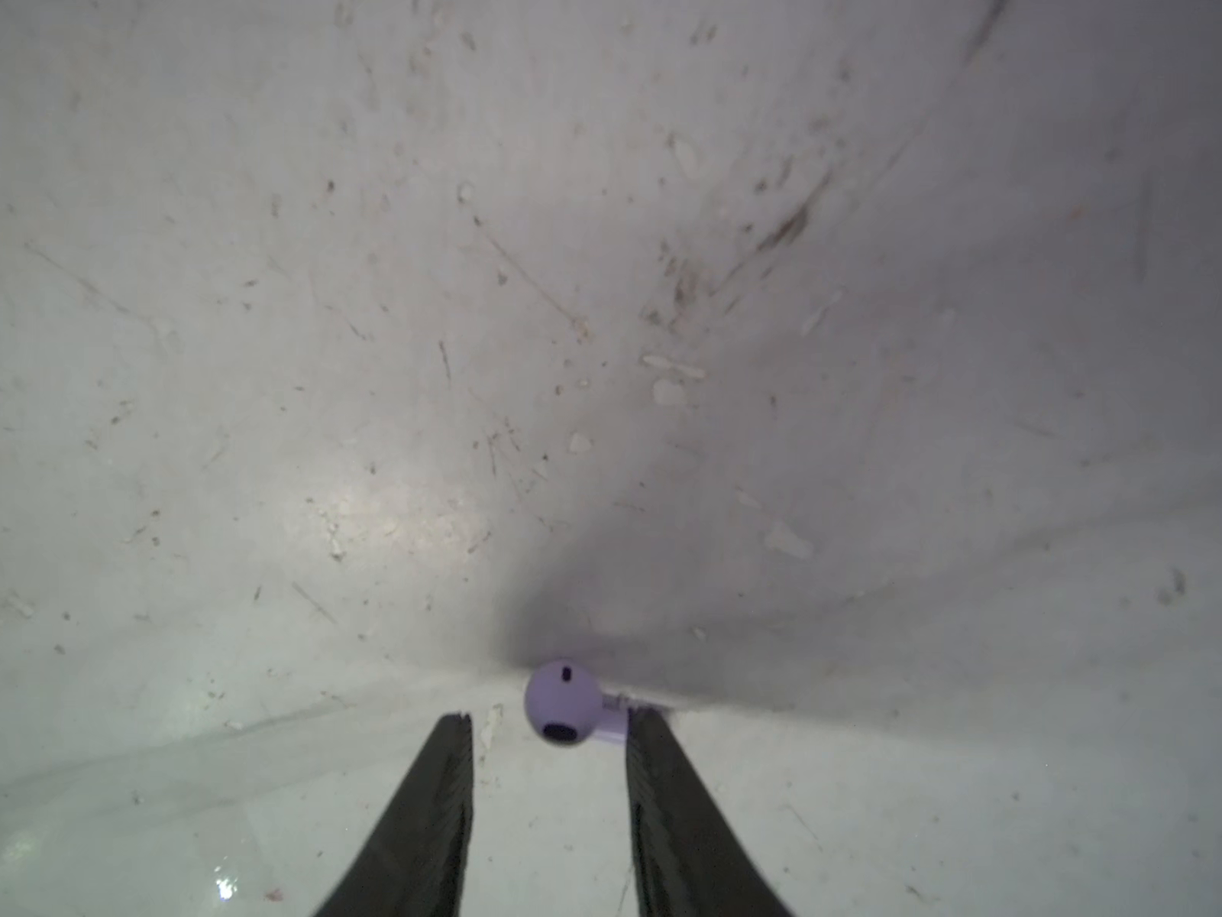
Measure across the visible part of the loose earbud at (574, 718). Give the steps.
Real size ≈ 1.5 cm
Endpoints: (567, 745), (587, 670)
Apparent size = √((587 − 567)² + (745 − 670)²) = 78 px
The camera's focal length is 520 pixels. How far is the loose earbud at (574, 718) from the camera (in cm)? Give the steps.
Distance from the camera = focal length × real size ÷ apparent size = 520 × 1.5 ÷ 78 = 10.0 cm
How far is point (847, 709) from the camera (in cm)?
10.7
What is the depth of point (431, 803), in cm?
7.0
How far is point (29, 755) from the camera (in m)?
0.14
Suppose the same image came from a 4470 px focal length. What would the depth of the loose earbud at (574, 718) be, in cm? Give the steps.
Distance from the camera = focal length × real size ÷ apparent size = 4470 × 1.5 ÷ 78 = 86.0 cm
